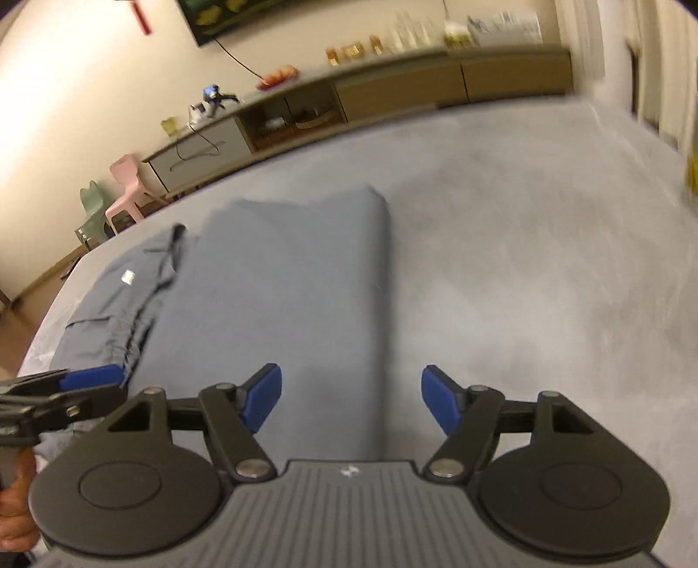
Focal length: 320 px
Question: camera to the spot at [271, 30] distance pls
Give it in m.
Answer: Approximately 1.209 m.

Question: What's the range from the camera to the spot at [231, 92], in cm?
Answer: Approximately 148.1 cm.

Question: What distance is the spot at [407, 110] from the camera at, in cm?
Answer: Approximately 125.2 cm.

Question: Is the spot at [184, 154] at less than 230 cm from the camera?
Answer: Yes.

